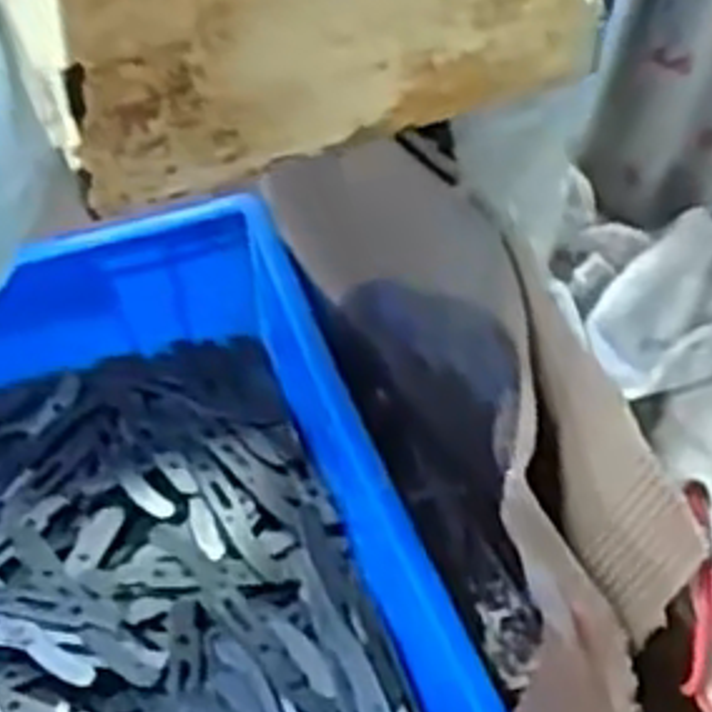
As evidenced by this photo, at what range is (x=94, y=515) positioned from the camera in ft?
2.740

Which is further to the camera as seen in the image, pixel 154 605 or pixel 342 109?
pixel 154 605

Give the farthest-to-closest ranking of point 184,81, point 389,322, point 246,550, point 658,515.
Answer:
point 246,550 > point 389,322 > point 658,515 > point 184,81

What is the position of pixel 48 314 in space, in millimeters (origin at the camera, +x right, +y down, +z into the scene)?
(-180, -24, 862)

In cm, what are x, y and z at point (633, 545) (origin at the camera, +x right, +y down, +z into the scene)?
(10.3, 7.0, 54.3)

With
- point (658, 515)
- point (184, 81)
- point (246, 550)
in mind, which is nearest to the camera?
point (184, 81)

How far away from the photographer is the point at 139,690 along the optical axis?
74.9 centimetres

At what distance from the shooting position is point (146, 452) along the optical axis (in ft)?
2.832

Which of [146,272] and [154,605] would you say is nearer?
[154,605]

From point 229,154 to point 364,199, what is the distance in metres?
0.320

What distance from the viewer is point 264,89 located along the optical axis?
484 millimetres

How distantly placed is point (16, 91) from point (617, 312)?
9.55 inches

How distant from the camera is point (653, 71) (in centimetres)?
62.1

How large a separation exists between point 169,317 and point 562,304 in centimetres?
37.0

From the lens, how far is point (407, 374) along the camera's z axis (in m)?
0.746

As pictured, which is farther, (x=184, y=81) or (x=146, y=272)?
(x=146, y=272)

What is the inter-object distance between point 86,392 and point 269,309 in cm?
13.3

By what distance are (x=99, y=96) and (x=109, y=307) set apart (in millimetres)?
428

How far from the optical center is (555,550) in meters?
0.541

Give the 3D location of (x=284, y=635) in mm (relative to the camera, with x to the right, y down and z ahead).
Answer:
(-37, 145, 756)

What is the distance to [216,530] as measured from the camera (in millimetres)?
814

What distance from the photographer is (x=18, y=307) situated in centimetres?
85.0

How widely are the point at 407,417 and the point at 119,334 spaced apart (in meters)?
0.200
